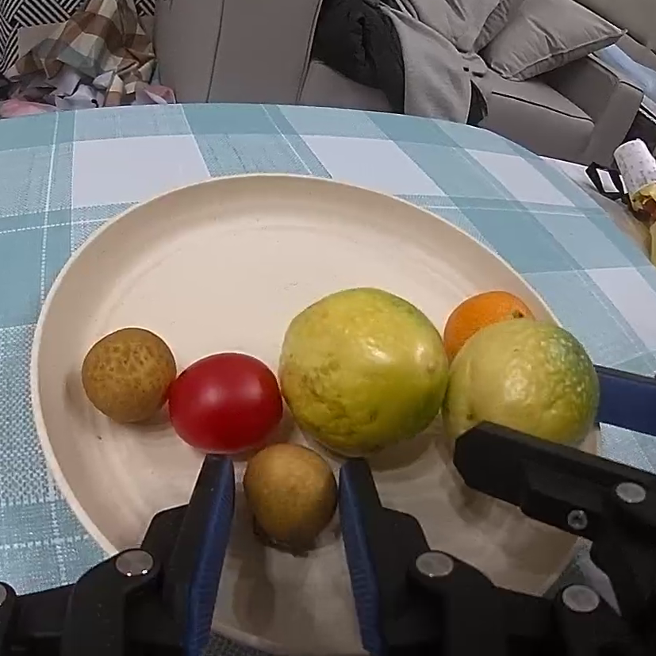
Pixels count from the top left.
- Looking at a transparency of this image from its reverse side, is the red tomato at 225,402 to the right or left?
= right
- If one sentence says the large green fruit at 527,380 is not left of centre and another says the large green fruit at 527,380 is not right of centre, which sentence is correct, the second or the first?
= the first
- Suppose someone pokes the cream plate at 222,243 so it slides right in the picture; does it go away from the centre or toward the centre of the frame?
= toward the centre
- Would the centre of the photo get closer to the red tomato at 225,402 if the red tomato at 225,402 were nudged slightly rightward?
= yes
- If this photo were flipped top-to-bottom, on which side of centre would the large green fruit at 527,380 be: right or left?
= right
